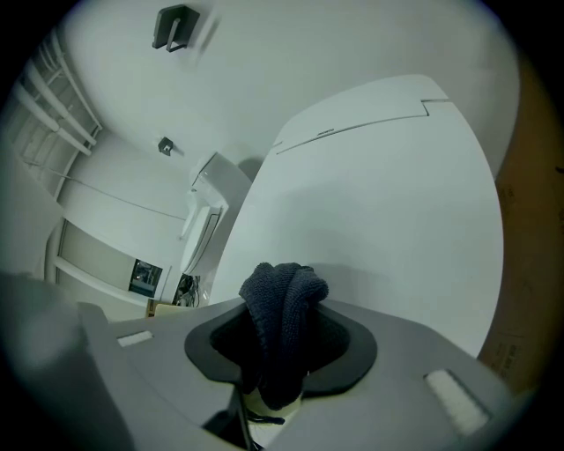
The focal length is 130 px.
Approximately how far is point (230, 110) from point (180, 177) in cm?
177.0

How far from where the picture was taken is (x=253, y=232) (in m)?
0.23

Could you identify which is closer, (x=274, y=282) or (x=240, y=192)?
(x=274, y=282)

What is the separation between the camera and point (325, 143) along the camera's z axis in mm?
193

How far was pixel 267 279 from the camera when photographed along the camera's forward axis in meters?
0.09

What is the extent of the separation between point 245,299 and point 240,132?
832mm

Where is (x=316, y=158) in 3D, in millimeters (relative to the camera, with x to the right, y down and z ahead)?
(55, -112, 193)

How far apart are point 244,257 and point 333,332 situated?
0.597 feet

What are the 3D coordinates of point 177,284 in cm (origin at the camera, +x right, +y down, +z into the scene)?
(-190.8, 100.9, 196.3)

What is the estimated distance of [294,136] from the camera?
276 mm

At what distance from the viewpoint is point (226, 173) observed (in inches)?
26.25

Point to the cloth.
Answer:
(283, 316)

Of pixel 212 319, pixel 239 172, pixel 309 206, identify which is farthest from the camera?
pixel 239 172

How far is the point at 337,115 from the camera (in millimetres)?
200

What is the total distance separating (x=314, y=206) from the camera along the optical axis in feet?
0.53

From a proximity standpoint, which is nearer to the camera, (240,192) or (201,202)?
(240,192)

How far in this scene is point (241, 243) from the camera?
24.4 cm

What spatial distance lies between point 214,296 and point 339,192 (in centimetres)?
28.8
